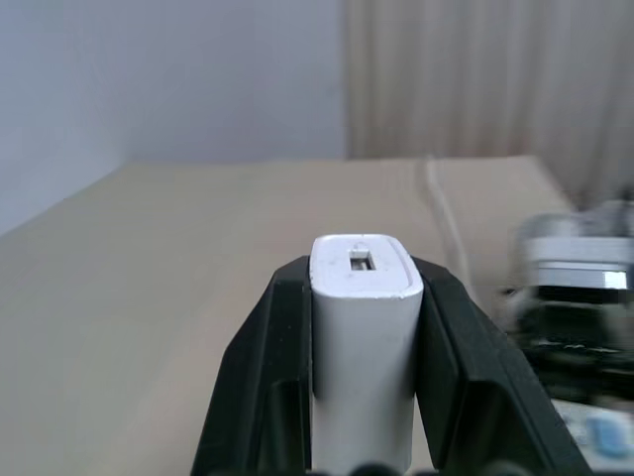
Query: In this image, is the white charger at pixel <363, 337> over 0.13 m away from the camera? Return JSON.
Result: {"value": false}
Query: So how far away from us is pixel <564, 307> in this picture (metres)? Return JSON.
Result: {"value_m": 0.21}
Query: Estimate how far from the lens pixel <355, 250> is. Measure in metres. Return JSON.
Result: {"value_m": 0.09}
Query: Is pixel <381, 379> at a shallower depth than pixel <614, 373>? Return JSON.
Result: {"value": true}
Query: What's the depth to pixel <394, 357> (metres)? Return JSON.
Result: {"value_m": 0.08}
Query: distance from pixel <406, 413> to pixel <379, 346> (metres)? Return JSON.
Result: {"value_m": 0.02}
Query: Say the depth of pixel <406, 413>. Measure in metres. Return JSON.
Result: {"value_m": 0.08}
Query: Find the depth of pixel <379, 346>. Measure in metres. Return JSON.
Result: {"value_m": 0.07}
